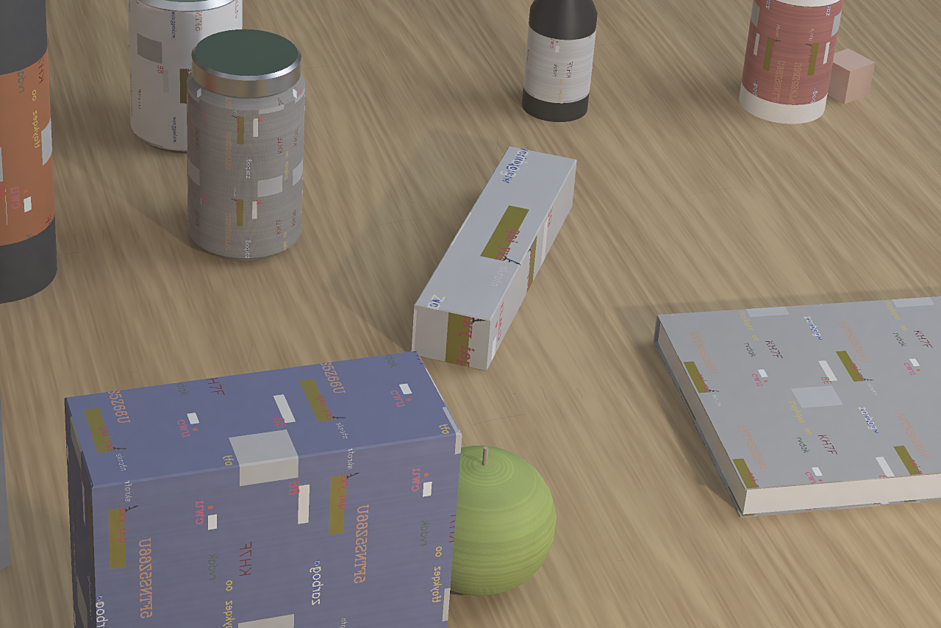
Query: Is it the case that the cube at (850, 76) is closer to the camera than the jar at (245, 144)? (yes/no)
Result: no
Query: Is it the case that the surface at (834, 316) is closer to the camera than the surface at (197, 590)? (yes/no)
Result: no
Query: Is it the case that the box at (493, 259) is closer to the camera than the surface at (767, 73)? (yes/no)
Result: yes
